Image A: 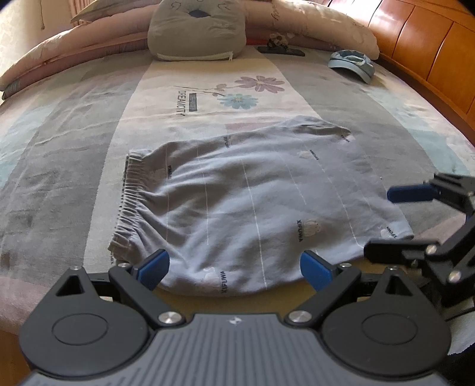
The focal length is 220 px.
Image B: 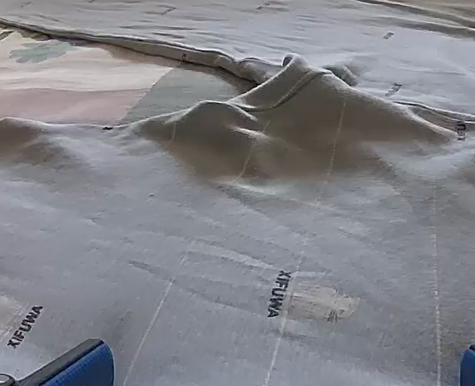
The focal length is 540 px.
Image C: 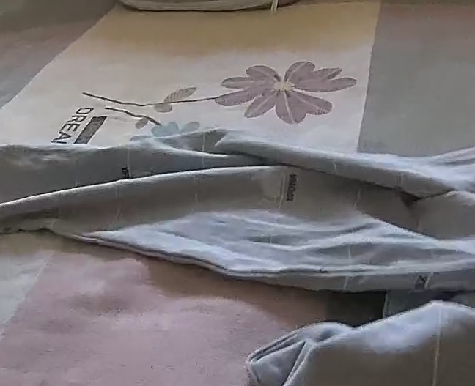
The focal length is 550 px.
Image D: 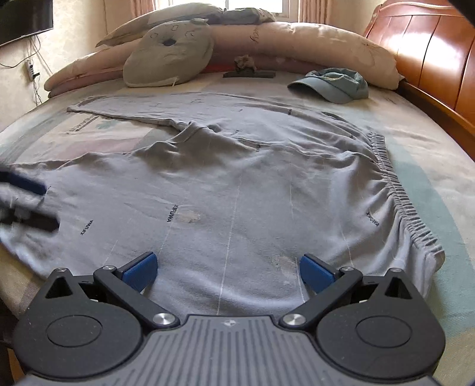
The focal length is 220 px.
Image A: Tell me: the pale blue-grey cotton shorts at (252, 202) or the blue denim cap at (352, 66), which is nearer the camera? The pale blue-grey cotton shorts.
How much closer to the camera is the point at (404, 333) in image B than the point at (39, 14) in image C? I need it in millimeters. 598 mm.
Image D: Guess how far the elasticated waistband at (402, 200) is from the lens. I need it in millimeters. 168 mm.
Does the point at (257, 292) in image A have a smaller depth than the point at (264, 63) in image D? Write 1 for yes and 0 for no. 1
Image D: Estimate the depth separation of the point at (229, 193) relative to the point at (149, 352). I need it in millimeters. 157 mm.
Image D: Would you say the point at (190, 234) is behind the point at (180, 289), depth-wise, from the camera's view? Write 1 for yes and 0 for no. 1
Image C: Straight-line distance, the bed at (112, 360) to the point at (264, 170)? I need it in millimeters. 148 mm.
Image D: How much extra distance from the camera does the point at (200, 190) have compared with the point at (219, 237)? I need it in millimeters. 39 mm.
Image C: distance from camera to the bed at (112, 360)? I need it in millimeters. 255 mm.
